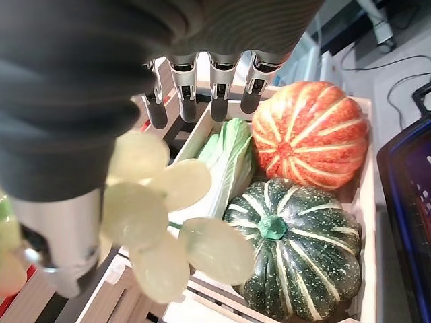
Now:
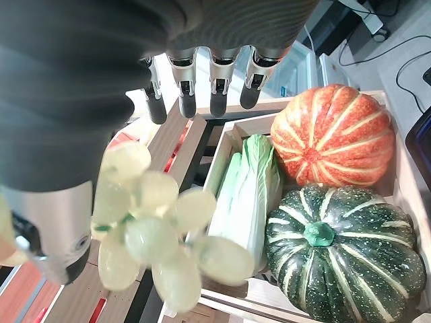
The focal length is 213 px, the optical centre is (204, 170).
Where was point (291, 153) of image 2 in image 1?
[266, 144]
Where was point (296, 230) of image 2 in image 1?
[252, 219]
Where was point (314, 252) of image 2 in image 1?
[263, 243]
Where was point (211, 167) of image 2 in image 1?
[186, 144]
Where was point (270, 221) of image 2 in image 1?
[230, 207]
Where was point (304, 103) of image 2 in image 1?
[291, 95]
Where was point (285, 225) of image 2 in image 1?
[242, 213]
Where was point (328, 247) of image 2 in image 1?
[277, 241]
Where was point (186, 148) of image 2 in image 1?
hidden
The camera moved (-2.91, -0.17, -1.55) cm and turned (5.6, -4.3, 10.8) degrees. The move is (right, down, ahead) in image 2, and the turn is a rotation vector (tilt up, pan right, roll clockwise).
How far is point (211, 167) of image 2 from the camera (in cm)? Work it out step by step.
Match in image 1: (186, 144)
Lens distortion: small
Without the rotation = (186, 144) rotated by (-5.6, 4.3, -10.8) degrees = (199, 167)
Shift in x = 199 - 211 = -12 px
Pixels from centre = 199 - 204 = -5 px
Depth = (focal length * move right - pixels from centre * move ahead) / shift = (213 * (-2.91) - (-5) * (-1.55)) / (-12) = (-619.83 - 7.75) / (-12) = -627.58 / (-12) = 52.3 cm
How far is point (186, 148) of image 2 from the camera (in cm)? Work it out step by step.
Match in image 1: hidden, so can't triangulate
Depth: about 54.9 cm
